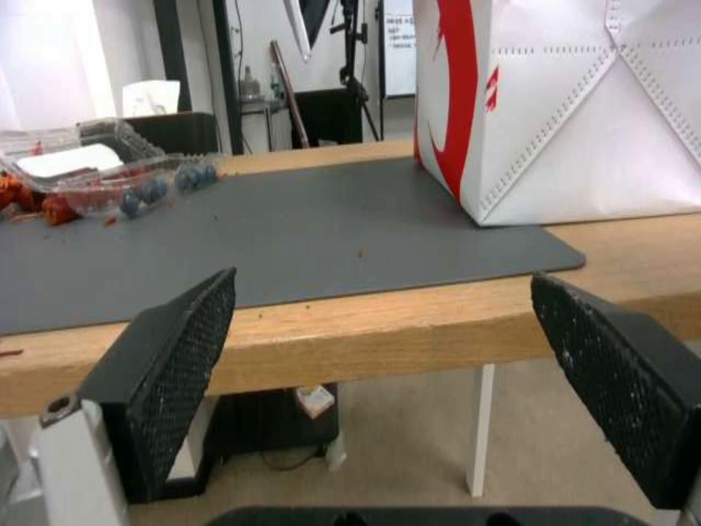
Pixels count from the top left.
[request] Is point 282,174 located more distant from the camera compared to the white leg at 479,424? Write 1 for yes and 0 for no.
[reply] 0
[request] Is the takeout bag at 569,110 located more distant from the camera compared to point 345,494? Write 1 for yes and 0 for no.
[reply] 0
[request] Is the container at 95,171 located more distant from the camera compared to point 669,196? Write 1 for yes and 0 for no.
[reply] 1
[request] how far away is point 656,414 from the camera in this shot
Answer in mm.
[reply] 72 mm
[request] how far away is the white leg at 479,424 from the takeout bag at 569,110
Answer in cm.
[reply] 81.4 cm
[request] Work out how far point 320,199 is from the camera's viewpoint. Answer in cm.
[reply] 39.5 cm
